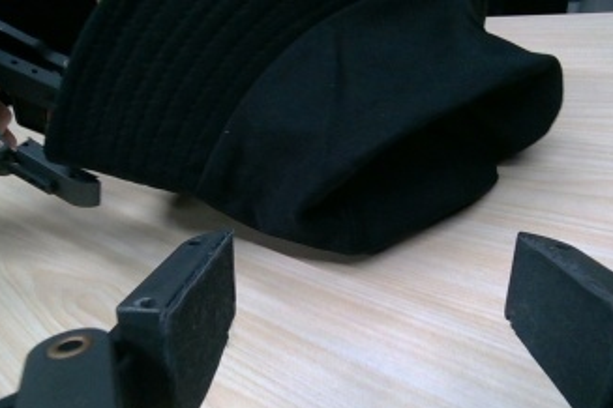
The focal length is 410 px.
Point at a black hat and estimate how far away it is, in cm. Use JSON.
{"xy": [330, 115], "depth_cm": 19.0}
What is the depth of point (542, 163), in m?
0.243
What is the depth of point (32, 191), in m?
0.349
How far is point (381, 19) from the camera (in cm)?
20.6
